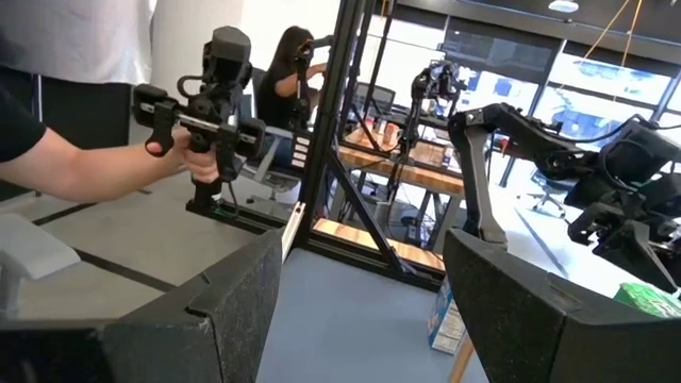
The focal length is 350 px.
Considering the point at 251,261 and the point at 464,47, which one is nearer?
the point at 251,261

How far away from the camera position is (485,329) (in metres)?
0.087

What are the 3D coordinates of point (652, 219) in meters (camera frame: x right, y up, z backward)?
(0.385, -0.037, -0.418)

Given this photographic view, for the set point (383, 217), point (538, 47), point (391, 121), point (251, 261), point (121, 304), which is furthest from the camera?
point (538, 47)

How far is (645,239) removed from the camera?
1.261 ft

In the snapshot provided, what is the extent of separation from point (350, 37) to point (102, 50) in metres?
2.087

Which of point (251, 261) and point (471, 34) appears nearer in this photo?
point (251, 261)

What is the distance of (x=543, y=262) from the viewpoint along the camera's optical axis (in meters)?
2.956

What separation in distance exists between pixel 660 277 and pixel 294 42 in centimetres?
202.8

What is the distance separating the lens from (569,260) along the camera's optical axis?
3.152 metres

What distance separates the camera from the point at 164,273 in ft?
6.088

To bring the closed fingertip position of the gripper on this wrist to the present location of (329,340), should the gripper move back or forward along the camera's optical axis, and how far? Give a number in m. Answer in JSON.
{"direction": "forward", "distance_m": 0.422}

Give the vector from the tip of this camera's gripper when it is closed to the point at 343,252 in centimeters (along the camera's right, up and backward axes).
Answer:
(0.1, -12.1, -65.9)

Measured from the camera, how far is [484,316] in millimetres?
87

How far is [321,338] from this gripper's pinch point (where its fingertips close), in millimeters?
475

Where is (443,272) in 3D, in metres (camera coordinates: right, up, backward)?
(0.237, -0.188, -0.779)

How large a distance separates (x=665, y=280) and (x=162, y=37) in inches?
175.97

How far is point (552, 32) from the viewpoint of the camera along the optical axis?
406.1cm

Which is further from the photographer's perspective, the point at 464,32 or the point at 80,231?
the point at 464,32

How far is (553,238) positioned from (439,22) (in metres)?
2.887

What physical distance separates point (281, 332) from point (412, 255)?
0.410 meters

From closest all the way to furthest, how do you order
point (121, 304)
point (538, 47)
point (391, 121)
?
point (121, 304) → point (391, 121) → point (538, 47)

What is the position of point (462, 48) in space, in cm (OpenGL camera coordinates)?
(158.0, 179.4, -437.4)

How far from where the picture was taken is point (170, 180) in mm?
3013

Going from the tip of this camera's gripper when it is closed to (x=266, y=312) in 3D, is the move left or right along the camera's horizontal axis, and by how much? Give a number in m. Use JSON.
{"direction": "left", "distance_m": 0.029}

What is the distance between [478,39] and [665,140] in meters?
4.492

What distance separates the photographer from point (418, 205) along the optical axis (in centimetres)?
297.3
